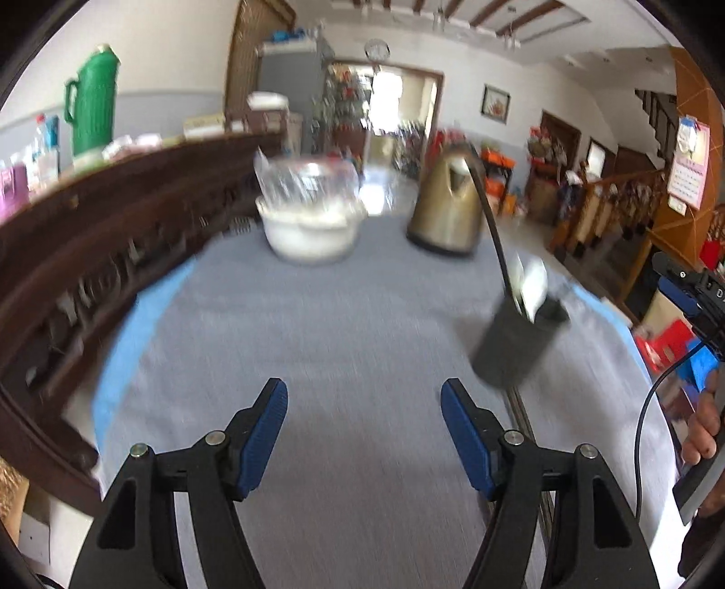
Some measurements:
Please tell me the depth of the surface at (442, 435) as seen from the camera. 23.6 centimetres.
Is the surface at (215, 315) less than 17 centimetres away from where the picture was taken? No.
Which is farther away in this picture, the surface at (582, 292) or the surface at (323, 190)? The surface at (582, 292).
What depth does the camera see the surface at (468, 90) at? 304.0 centimetres.
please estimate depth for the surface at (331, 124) 316.9 centimetres.
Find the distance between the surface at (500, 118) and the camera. 321.6 centimetres.
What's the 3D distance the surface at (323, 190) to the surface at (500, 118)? 461.5 centimetres.
